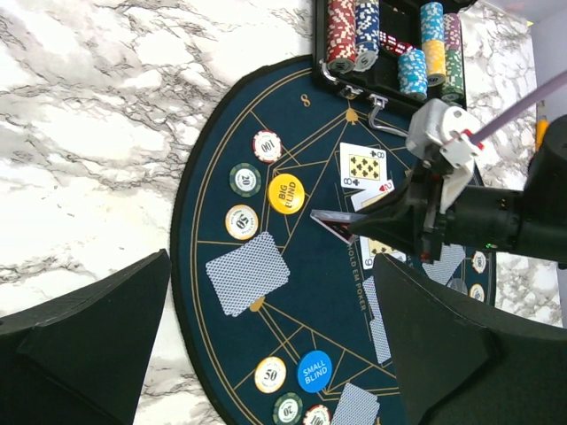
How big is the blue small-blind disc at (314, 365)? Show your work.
Physical size: about 5.0 cm
Opposite edges: (314, 351), (314, 392)
Size in pixels = 392 - 351 = 41 px
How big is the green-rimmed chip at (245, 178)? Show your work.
Physical size: about 4.0 cm
Opposite edges: (245, 163), (245, 197)
Size in pixels = 197 - 163 = 34 px
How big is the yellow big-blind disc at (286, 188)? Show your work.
Physical size: about 5.0 cm
Opposite edges: (286, 173), (286, 213)
Size in pixels = 213 - 173 = 40 px
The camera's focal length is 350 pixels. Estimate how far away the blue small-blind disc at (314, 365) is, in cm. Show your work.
Depth = focal length * physical size / size in pixels = 350 * 5.0 / 41 = 42.7 cm
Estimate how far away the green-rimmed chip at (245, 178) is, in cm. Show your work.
Depth = focal length * physical size / size in pixels = 350 * 4.0 / 34 = 41.2 cm
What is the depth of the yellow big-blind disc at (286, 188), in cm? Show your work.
Depth = focal length * physical size / size in pixels = 350 * 5.0 / 40 = 43.8 cm
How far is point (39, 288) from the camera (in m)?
0.305
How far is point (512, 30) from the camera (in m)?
0.769
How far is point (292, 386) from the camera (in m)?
0.415
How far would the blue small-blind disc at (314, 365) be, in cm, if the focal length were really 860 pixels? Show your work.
Depth = focal length * physical size / size in pixels = 860 * 5.0 / 41 = 104.9 cm
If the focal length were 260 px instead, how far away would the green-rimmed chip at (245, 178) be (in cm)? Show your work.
Depth = focal length * physical size / size in pixels = 260 * 4.0 / 34 = 30.6 cm
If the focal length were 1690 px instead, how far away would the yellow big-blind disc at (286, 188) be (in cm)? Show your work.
Depth = focal length * physical size / size in pixels = 1690 * 5.0 / 40 = 211.2 cm
